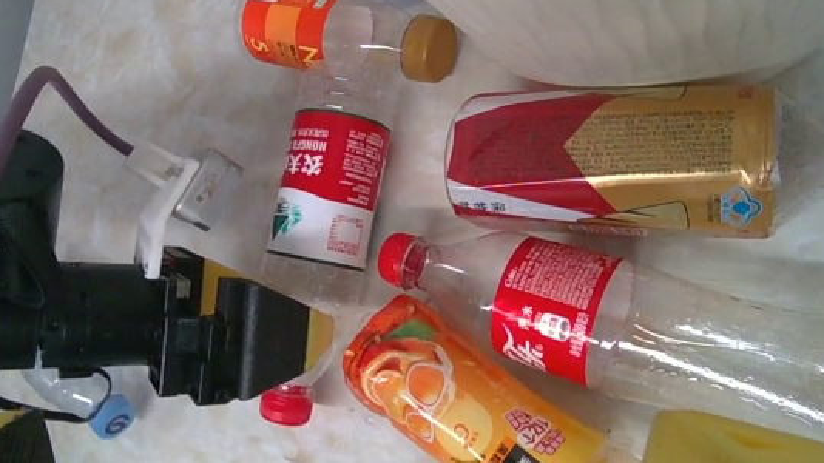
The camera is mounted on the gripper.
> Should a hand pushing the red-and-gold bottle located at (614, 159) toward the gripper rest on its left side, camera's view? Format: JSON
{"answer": "no"}
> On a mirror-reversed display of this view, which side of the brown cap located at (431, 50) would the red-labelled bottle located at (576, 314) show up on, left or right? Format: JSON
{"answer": "left"}
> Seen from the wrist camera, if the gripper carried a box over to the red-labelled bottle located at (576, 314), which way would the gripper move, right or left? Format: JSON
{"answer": "right"}
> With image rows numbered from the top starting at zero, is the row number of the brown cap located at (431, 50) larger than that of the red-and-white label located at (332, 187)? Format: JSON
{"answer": "no"}
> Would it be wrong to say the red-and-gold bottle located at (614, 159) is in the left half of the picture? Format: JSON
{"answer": "yes"}
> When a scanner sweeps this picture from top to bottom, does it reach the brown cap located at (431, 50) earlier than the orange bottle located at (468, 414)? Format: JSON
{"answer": "yes"}
